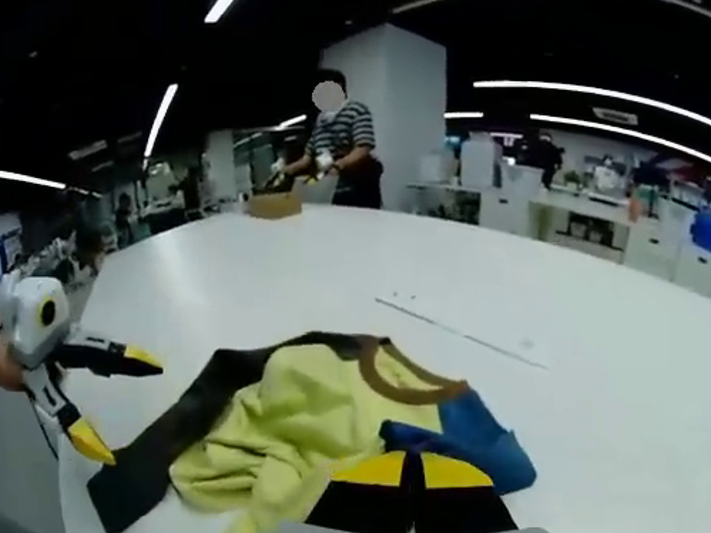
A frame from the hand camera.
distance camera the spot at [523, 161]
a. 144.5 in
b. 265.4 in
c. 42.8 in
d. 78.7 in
a.

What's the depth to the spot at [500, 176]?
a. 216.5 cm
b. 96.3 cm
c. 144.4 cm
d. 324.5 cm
a.

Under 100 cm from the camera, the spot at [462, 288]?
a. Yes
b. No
a.

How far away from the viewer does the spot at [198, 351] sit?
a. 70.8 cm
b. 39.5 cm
b.

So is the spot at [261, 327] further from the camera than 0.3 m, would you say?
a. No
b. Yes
b.

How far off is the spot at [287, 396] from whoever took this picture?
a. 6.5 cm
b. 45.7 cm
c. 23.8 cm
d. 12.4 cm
c.

